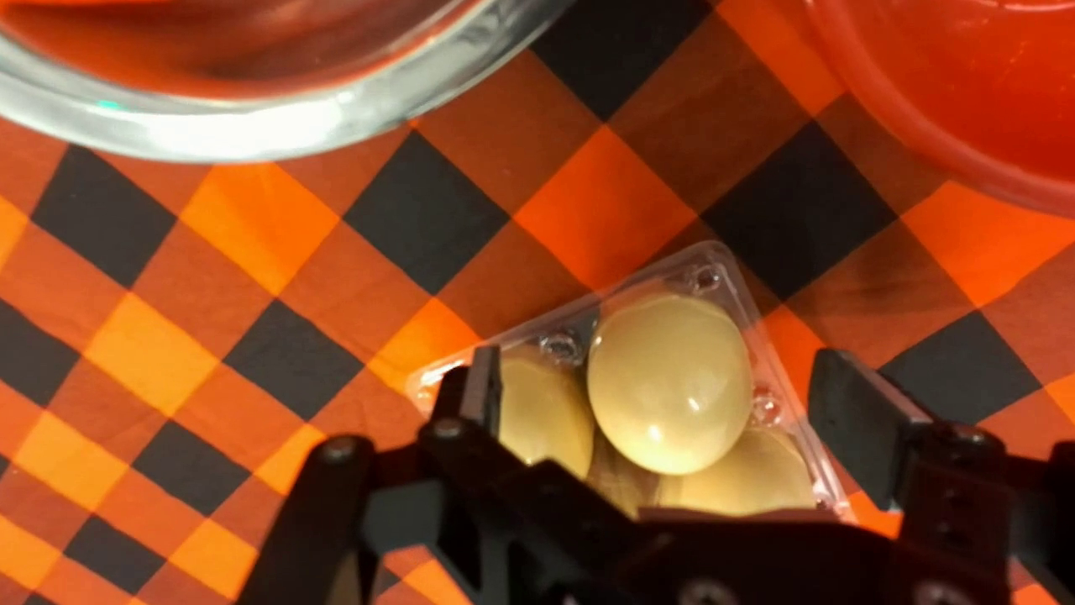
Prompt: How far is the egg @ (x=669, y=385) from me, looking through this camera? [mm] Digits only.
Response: 152

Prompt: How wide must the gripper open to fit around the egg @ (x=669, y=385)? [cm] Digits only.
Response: 4.2

